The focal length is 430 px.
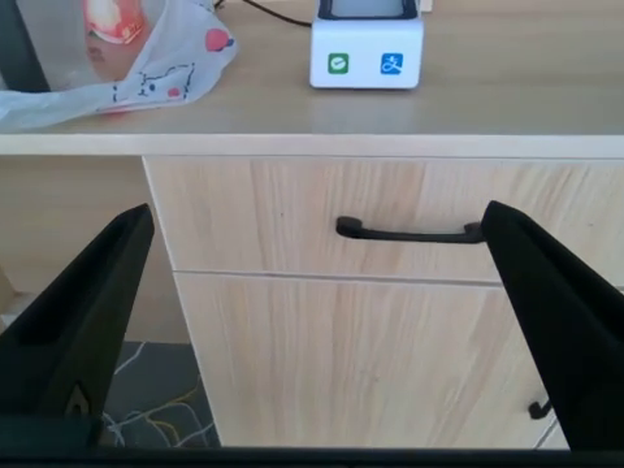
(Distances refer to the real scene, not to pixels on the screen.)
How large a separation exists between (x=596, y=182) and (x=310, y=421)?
48.4 centimetres

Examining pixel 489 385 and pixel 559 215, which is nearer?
pixel 559 215

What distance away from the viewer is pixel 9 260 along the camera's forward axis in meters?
1.098

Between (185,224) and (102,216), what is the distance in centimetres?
69.3

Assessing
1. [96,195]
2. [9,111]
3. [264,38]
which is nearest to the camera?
[9,111]

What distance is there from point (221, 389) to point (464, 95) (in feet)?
1.531

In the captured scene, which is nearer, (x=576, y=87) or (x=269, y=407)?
(x=576, y=87)

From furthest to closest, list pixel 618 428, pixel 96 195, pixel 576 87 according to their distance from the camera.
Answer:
pixel 96 195 > pixel 576 87 > pixel 618 428

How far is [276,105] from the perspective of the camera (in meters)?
0.376

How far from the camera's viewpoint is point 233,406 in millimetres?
604

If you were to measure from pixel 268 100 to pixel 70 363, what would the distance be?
1.127ft

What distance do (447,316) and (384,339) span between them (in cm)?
7.9

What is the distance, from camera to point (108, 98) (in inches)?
13.03

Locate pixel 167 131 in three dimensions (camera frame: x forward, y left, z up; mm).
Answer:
(334, 116, 81)

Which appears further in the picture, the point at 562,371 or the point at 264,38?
the point at 264,38

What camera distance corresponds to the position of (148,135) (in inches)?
13.03

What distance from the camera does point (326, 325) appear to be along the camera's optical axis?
0.491 meters

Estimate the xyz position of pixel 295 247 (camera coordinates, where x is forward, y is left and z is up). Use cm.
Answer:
(41.3, 1.7, -1.4)

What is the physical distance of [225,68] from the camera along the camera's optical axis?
450mm

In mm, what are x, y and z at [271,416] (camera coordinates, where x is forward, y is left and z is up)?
(624, 62, -270)

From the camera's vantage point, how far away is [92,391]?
0.079m

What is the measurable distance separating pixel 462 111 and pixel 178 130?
9.35 inches

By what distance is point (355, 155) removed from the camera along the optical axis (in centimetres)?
34.7
